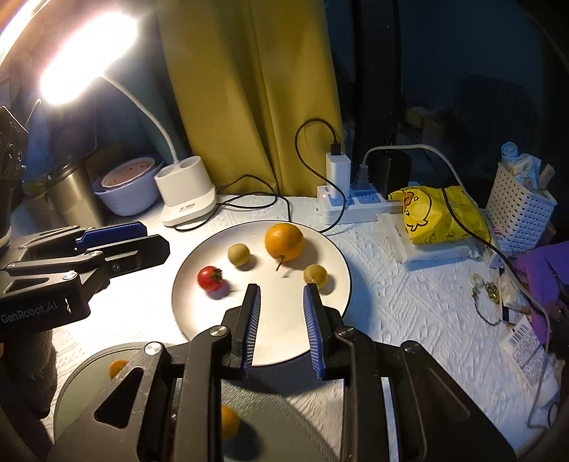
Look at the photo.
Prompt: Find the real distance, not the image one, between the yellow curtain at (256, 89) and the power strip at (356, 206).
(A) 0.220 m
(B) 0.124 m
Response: A

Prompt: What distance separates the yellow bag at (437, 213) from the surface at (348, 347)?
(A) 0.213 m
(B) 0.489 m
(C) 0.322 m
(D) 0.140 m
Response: A

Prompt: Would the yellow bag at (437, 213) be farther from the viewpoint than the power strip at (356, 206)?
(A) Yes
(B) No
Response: B

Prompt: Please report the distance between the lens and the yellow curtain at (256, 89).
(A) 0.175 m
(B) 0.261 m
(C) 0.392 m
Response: B

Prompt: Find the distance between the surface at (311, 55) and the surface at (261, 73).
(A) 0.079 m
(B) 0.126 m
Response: A

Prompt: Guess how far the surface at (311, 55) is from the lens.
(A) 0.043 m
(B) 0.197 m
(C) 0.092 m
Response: B

